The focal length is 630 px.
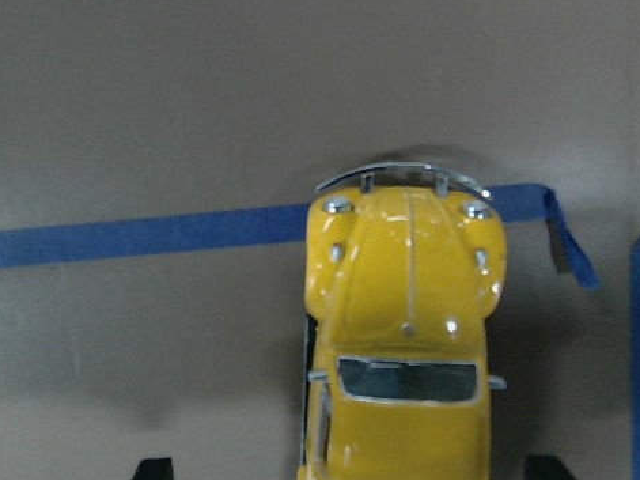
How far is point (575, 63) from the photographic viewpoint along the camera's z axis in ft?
0.547

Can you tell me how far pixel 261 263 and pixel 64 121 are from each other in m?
0.065

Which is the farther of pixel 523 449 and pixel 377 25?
pixel 523 449

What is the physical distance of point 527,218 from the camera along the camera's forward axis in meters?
0.174

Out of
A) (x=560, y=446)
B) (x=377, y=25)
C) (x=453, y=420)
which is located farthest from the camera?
(x=560, y=446)

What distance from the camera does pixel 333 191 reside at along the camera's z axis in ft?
0.528

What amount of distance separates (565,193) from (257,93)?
88 millimetres

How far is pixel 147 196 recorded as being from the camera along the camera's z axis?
0.563 ft

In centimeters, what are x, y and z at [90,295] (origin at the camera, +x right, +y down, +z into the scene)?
(-6.5, 1.6, 17.6)

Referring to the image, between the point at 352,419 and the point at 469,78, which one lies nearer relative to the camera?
the point at 352,419

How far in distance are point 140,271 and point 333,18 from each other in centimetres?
8.6

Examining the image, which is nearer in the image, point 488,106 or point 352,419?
point 352,419

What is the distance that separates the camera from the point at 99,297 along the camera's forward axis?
0.176 m

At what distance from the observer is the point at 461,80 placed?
167mm

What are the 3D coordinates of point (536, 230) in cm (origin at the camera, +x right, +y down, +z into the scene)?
(5.9, -0.3, 17.4)

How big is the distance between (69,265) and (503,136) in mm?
124

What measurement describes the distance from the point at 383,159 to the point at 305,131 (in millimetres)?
23

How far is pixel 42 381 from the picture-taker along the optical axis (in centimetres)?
18.0

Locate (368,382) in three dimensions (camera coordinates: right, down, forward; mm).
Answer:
(11, 32, 141)

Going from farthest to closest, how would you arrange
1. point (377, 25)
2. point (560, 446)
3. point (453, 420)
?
1. point (560, 446)
2. point (377, 25)
3. point (453, 420)

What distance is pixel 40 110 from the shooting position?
0.167m

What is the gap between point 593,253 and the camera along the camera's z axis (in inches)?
6.91

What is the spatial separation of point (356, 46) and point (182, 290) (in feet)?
0.268
